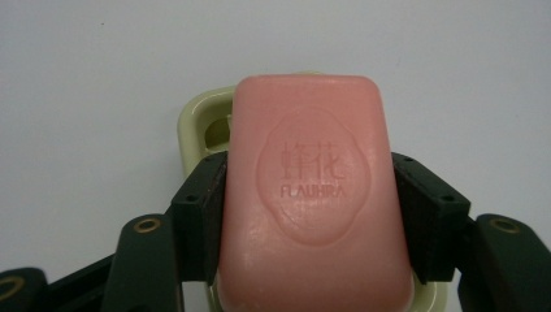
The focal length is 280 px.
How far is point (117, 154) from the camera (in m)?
0.157
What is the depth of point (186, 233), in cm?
6.8
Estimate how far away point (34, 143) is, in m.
0.157
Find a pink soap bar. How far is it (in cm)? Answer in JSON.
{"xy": [315, 250], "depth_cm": 6.9}
